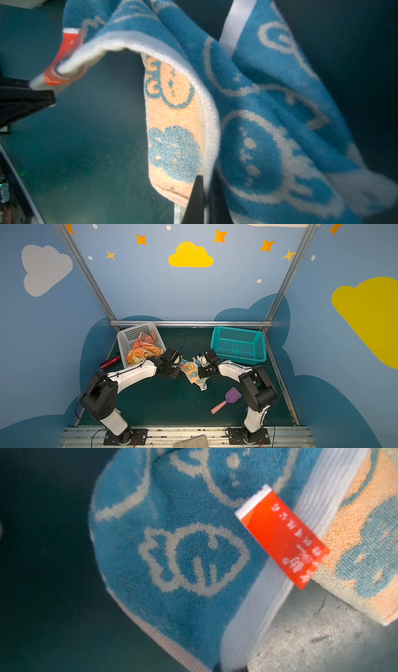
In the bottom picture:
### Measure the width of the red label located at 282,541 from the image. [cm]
~1.8 cm.

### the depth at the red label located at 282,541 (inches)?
~3.6 in.

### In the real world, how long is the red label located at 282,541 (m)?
~0.038 m.

